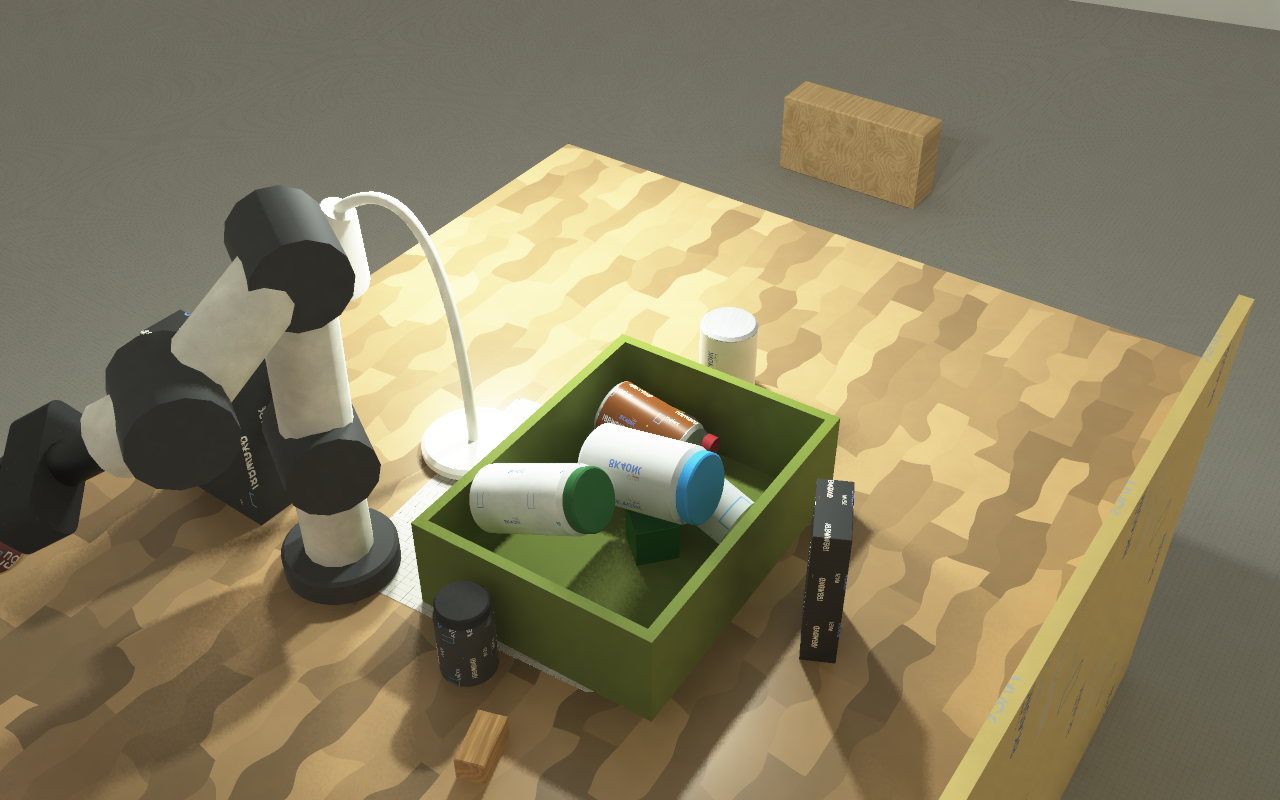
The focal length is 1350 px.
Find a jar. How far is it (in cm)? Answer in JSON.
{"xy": [657, 473], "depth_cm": 141.8}
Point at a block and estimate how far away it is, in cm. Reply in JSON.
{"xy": [651, 538], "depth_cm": 150.4}
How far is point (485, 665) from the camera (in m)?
1.381
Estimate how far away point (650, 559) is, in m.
1.525
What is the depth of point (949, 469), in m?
1.658
